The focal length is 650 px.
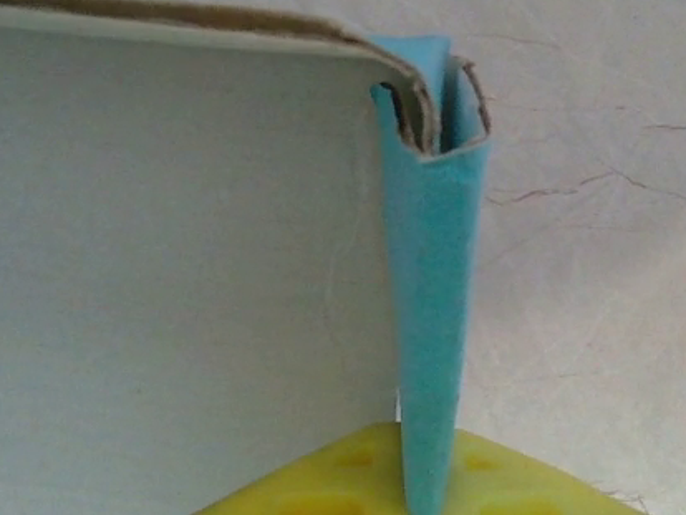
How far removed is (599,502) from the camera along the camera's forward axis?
0.068 metres

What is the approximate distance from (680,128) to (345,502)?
14.5 centimetres

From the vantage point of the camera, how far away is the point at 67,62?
15.5 centimetres

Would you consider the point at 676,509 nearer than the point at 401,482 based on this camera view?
No

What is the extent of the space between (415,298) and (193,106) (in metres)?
0.110

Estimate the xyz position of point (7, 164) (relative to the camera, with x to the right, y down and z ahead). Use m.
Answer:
(-0.077, -0.022, 0.157)

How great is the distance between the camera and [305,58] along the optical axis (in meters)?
0.156

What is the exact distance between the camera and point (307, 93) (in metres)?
0.157

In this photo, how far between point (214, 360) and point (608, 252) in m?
0.104

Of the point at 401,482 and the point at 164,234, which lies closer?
the point at 401,482

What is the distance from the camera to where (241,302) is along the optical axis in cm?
16.1

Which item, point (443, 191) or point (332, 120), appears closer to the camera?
point (443, 191)

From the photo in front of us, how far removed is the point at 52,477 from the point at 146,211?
0.214 feet

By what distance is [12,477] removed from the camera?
6.28 inches

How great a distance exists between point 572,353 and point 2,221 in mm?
143

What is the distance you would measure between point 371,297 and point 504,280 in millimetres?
35

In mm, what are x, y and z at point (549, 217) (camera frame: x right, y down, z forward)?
(54, -10, 166)

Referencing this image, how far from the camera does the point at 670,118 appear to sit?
0.167 metres

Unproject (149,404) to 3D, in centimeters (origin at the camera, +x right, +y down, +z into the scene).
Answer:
(-4.5, 3.5, 16.1)

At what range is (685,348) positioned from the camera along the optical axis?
0.168 m

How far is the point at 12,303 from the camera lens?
0.159 meters
